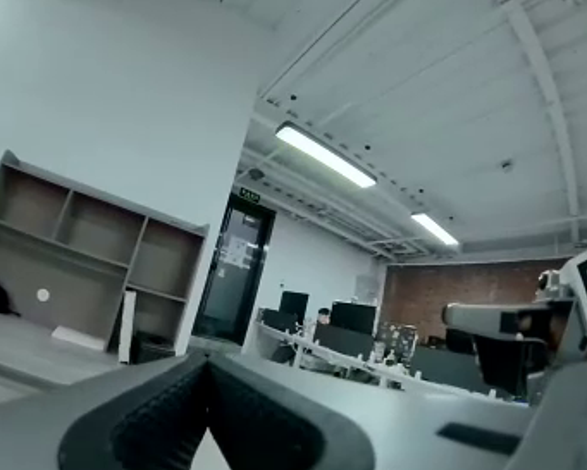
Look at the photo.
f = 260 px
Tell me the distance from the viewpoint to pixel (269, 166).
A) 3.29 m
B) 2.29 m
A
Am I right that pixel (104, 265) is closer to the camera than pixel (413, 162), or not?
A) No
B) Yes
B
Is pixel (197, 47) farther from the camera than pixel (37, 222)?
A) No
B) Yes
B
In this picture, how far from the camera is pixel (243, 174)?
A) 7.91 m
B) 3.59 m
C) 2.42 m
D) 5.33 m
B
What is the distance between the camera and pixel (272, 105)?
A) 1.23 m
B) 2.45 m
B
